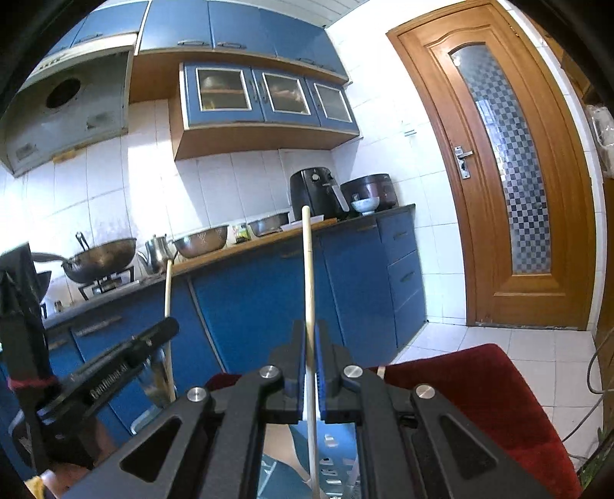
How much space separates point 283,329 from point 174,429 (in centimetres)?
71.1

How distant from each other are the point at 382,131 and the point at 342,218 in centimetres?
71.8

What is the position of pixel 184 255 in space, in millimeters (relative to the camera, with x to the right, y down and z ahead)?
(-431, -39, 741)

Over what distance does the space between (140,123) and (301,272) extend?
1140mm

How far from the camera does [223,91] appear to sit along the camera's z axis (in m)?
0.803

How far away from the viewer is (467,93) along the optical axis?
77.8cm

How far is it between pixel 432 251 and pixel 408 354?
635 millimetres

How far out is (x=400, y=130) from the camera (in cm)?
118.3

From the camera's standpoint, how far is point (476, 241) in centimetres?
105.6

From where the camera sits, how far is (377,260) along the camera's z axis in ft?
3.523

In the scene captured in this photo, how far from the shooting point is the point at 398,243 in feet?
3.946

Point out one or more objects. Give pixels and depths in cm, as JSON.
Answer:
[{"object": "red cloth", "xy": [480, 388], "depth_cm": 22.4}]

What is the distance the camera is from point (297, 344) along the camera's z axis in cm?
9.7

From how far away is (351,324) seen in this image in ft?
3.136

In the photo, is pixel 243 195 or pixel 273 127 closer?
pixel 273 127

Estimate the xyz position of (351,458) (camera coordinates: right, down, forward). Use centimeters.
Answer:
(3.0, 13.3, 12.1)

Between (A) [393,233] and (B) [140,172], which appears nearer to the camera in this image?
(B) [140,172]

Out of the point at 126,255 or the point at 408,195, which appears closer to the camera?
the point at 126,255
